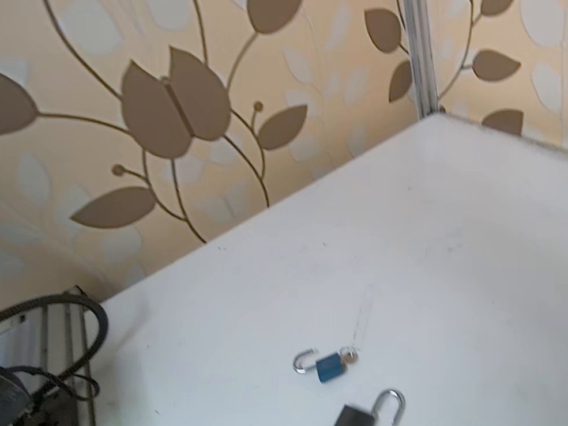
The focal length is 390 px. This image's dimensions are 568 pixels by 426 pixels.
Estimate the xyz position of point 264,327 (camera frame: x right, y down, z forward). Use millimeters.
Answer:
(-18, 130, 482)

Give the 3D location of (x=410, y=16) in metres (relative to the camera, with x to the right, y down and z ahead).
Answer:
(0.253, -0.364, 0.752)

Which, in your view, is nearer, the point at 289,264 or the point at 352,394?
the point at 352,394

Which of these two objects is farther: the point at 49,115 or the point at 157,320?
the point at 49,115

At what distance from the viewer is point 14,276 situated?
67.2 cm

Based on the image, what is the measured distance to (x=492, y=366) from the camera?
1.063ft

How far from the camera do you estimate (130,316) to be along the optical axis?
597 mm

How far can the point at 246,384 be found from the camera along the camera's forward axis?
1.401 ft

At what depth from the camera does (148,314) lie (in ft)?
1.93

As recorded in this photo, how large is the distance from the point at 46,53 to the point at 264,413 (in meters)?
0.50

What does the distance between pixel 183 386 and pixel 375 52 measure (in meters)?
0.64

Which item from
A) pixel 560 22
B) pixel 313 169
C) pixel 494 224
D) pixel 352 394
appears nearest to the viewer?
pixel 352 394

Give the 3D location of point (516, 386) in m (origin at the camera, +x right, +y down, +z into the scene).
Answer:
(0.206, 0.146, 0.301)

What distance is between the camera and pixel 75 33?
600mm

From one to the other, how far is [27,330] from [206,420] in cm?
36.6

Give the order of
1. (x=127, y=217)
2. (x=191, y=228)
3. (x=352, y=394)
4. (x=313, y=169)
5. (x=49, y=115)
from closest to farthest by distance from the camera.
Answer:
(x=352, y=394)
(x=49, y=115)
(x=127, y=217)
(x=191, y=228)
(x=313, y=169)

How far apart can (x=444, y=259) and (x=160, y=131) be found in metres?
0.47

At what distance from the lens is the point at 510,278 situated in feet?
1.29

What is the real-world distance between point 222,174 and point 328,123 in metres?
0.22

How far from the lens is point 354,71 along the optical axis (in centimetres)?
76.3

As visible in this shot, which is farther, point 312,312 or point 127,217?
point 127,217

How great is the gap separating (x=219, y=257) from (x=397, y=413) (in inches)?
14.89

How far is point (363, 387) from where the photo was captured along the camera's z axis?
0.36 meters
